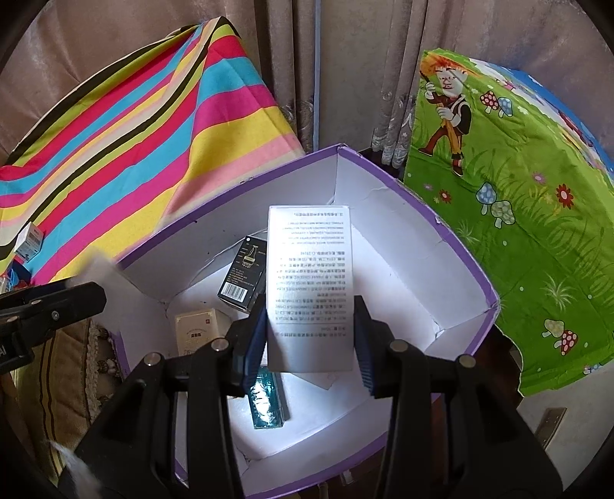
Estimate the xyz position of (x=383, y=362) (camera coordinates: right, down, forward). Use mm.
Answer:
(25, 42, 70)

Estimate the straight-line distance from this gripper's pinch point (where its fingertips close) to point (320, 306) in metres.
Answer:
0.03

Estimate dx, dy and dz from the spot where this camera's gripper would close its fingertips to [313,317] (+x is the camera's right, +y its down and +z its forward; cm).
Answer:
(0.0, -0.2, -3.0)

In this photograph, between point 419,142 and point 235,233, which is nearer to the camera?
point 235,233

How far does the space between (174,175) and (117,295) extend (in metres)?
0.14

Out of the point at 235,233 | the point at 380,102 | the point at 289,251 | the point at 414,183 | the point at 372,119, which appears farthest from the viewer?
the point at 372,119

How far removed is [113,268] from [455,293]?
0.34 m

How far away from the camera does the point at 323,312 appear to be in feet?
0.33

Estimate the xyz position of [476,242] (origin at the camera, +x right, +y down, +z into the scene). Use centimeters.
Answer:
(34.9, 0.6, 41.1)

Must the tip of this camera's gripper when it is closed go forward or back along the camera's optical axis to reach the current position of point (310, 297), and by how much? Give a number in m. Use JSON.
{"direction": "back", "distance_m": 0.027}

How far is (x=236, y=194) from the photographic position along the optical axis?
21.9 cm

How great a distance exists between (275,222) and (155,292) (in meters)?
0.22

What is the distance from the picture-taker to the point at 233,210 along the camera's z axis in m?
0.23

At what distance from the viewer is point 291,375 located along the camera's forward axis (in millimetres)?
223

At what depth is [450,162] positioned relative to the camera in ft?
1.29

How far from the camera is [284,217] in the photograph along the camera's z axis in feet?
0.36

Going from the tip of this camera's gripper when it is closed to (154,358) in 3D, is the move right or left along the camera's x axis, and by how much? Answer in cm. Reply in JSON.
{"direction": "left", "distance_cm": 5.5}

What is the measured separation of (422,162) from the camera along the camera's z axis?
0.46 m

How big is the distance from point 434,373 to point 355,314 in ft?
0.15

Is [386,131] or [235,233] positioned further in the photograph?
[386,131]

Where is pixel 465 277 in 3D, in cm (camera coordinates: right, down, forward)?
(14.4, 3.6, 18.5)

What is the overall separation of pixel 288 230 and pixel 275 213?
0.42 inches

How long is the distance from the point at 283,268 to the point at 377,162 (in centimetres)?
103.9

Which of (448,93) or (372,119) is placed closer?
(448,93)

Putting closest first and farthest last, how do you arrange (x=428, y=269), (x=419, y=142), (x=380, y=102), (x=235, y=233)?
1. (x=428, y=269)
2. (x=235, y=233)
3. (x=419, y=142)
4. (x=380, y=102)

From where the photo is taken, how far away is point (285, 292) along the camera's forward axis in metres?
0.10

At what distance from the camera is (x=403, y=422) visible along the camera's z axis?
0.138 feet
